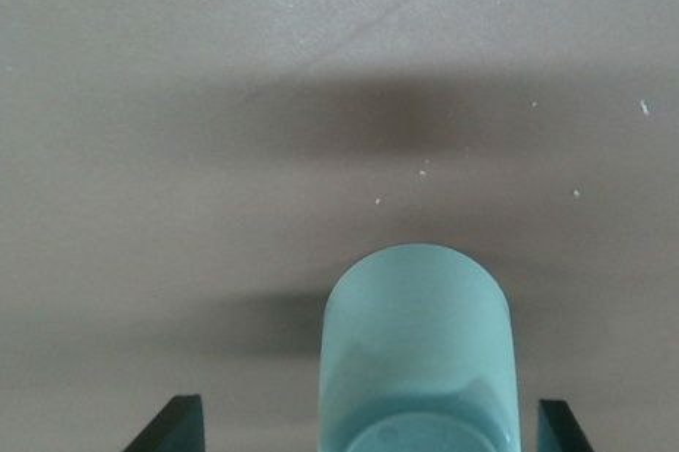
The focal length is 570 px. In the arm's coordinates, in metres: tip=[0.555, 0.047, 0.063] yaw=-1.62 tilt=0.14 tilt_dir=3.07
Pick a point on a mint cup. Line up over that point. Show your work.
Mint cup: pixel (417, 397)
Spot straight below the gripper: (376, 413)
Gap right in the image ≈ 0.011 m
Gap up in the image ≈ 0.014 m
Image right, in the arm's axes = (cos(yaw), sin(yaw)) = (cos(-1.62), sin(-1.62)) = (-0.049, -0.999)
Image up, in the arm's axes = (-sin(yaw), cos(yaw)) = (0.999, -0.049)
Move = gap right · image right + gap up · image up = 0.011 · (-0.049, -0.999) + 0.014 · (0.999, -0.049) = (0.013, -0.012) m
New position = tip + move = (0.555, 0.047) + (0.013, -0.012) = (0.568, 0.035) m
Distance to move = √(0.013² + (-0.012)²) = 0.018 m
Lined up before moving (within 0.02 m)? 0.018 < 0.02, so yes
